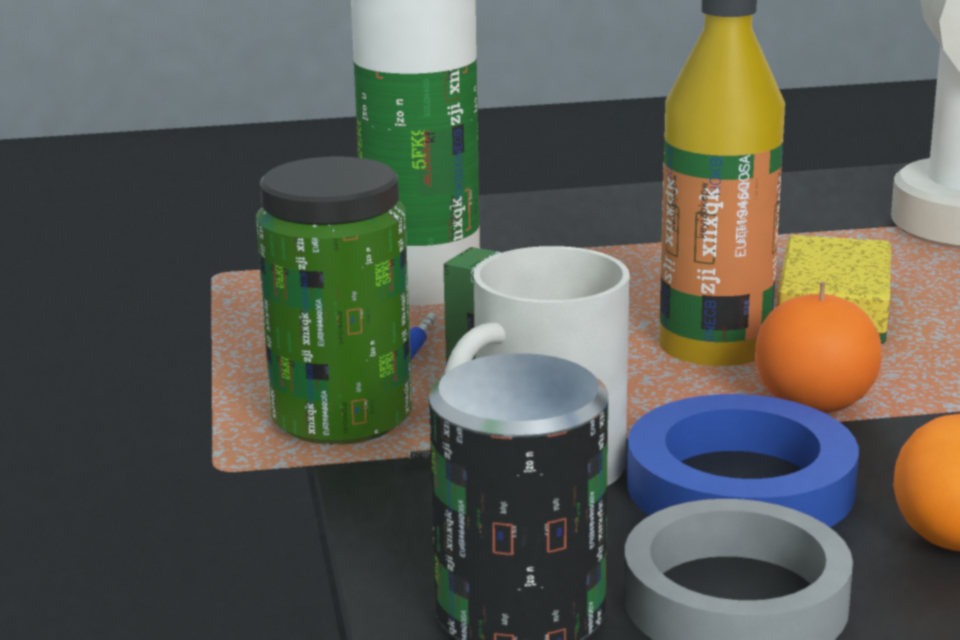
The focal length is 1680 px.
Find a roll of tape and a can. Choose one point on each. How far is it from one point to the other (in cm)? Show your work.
Roll of tape: at (748, 433), depth: about 87.0 cm
Can: at (519, 498), depth: about 67.2 cm
Difference in the image plane: about 12.4 cm
Depth difference = 87.0 - 67.2 = 19.8 cm
Distance = sqrt(difference in the image plane^2 + depth difference^2) = sqrt(12.4^2 + 19.8^2) = 23.4 cm
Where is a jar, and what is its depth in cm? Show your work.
Position in the image: (335, 299)
Edges: (328, 157), (339, 444)
Size in the image = sqrt((339 - 328)^2 + (444 - 157)^2) = 287 px
Actual size: about 15.1 cm
Depth = focal length * actual size / size in the image = 1680 * 15.1 / 287 = 88.4 cm
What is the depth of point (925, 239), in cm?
115.4
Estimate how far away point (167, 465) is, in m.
2.627
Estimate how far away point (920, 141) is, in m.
4.151
